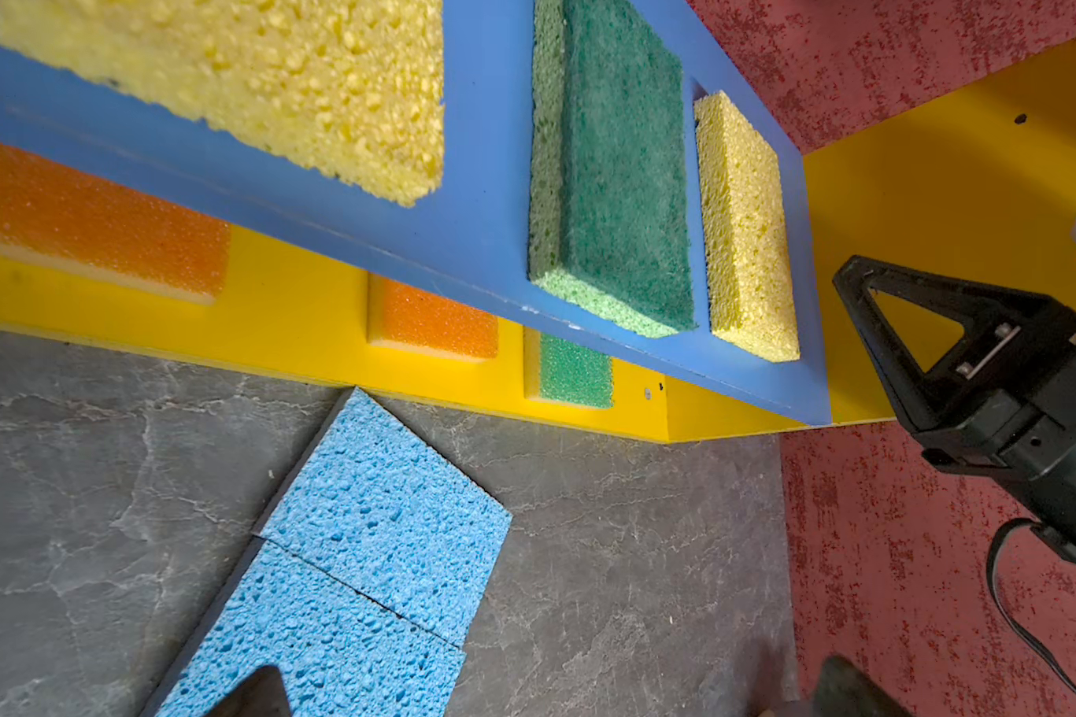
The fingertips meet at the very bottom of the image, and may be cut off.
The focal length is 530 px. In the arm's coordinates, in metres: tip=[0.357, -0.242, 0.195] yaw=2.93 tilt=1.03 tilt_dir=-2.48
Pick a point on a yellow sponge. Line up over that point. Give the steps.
Yellow sponge: at (266, 24)
Spot straight below the gripper: (223, 611)
Gap right in the image: about -0.052 m, ignoring height (the point only appears right of the landing spot because of the viewpoint)
Gap up in the image: about 0.114 m
Image right, in the arm's axes = (cos(yaw), sin(yaw)) = (cos(2.93), sin(2.93)) = (-0.978, 0.210)
Image up, in the arm's axes = (-sin(yaw), cos(yaw)) = (-0.210, -0.978)
Move = gap right * image right + gap up * image up = -0.052 * (-0.978, 0.210) + 0.114 * (-0.210, -0.978) = (0.027, -0.122) m
Goal = tip + move = (0.357, -0.242) + (0.027, -0.122) = (0.384, -0.364) m
Distance to move = sqrt(0.027^2 + (-0.122)^2) = 0.125 m
Lined up before moving (within 0.02 m)? 0.125 >= 0.02, so no
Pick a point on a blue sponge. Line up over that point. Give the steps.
Blue sponge: at (376, 510)
Spot straight below the gripper: (223, 611)
Gap right in the image: about 0.062 m
Gap up in the image: about 0.038 m
Image right, in the arm's axes = (cos(yaw), sin(yaw)) = (cos(2.93), sin(2.93)) = (-0.978, 0.210)
Image up, in the arm's axes = (-sin(yaw), cos(yaw)) = (-0.210, -0.978)
Move = gap right * image right + gap up * image up = 0.062 * (-0.978, 0.210) + 0.038 * (-0.210, -0.978) = (-0.069, -0.024) m
Goal = tip + move = (0.357, -0.242) + (-0.069, -0.024) = (0.288, -0.266) m
Distance to move = sqrt((-0.069)^2 + (-0.024)^2) = 0.073 m
Lined up before moving (within 0.02 m)? 0.073 >= 0.02, so no
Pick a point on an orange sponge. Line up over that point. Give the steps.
Orange sponge: at (56, 218)
Spot straight below the gripper: (223, 611)
Gap right in the image: about -0.071 m
Gap up in the image: about 0.120 m
Image right, in the arm's axes = (cos(yaw), sin(yaw)) = (cos(2.93), sin(2.93)) = (-0.978, 0.210)
Image up, in the arm's axes = (-sin(yaw), cos(yaw)) = (-0.210, -0.978)
Move = gap right * image right + gap up * image up = -0.071 * (-0.978, 0.210) + 0.120 * (-0.210, -0.978) = (0.044, -0.132) m
Goal = tip + move = (0.357, -0.242) + (0.044, -0.132) = (0.401, -0.374) m
Distance to move = sqrt(0.044^2 + (-0.132)^2) = 0.139 m
Lined up before moving (within 0.02 m)? 0.139 >= 0.02, so no
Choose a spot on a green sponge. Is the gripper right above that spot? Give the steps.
Green sponge: at (607, 77)
Spot straight below the gripper: (223, 611)
Gap right in the image: about 0.051 m
Gap up in the image: about 0.169 m
Image right, in the arm's axes = (cos(yaw), sin(yaw)) = (cos(2.93), sin(2.93)) = (-0.978, 0.210)
Image up, in the arm's axes = (-sin(yaw), cos(yaw)) = (-0.210, -0.978)
Move = gap right * image right + gap up * image up = 0.051 * (-0.978, 0.210) + 0.169 * (-0.210, -0.978) = (-0.085, -0.155) m
Goal = tip + move = (0.357, -0.242) + (-0.085, -0.155) = (0.272, -0.397) m
Distance to move = sqrt((-0.085)^2 + (-0.155)^2) = 0.177 m
Lined up (within 0.02 m)? 0.177 >= 0.02, so no
